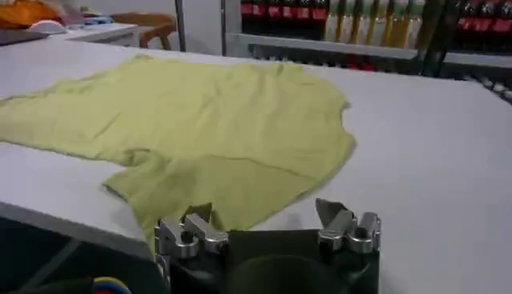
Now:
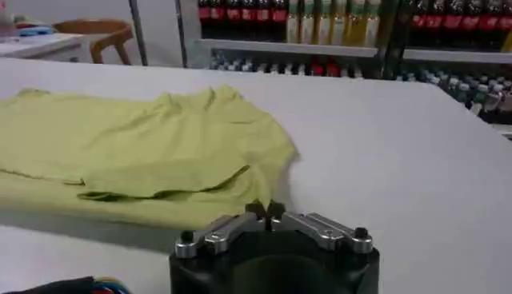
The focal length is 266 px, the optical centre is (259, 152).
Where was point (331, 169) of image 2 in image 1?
[371, 148]
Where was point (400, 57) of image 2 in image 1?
[441, 61]
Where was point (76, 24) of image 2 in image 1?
[126, 16]
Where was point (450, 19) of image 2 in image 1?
[500, 23]
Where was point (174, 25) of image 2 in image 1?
[215, 21]
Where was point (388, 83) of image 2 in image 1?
[428, 80]
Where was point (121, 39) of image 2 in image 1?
[165, 32]
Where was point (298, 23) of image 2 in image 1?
[337, 22]
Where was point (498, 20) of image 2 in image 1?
out of view
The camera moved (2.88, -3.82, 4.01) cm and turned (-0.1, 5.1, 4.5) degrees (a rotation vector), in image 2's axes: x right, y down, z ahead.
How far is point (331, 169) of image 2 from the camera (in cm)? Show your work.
Same point in image 1: (371, 148)
Lens distortion: small
Corrected for the turn = (371, 148) rotated by (0.1, -5.1, -4.5) degrees = (343, 140)
Shift in y = 140 - 169 = -29 px
Pixels from centre = 140 - 152 = -12 px
Depth = (focal length * move down - pixels from centre * move ahead) / shift = (266 * (-3.82) - (-12) * 4.01) / (-29) = (-1016.12 - (-48.12)) / (-29) = -968 / (-29) = 33.4 cm
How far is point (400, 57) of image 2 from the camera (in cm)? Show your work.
Same point in image 1: (441, 61)
Lens distortion: small
Corrected for the turn = (441, 61) rotated by (0.1, -5.1, -4.5) degrees = (401, 53)
Shift in y = 53 - 57 = -4 px, too small to triangulate
Depth ≈ 115.0 cm
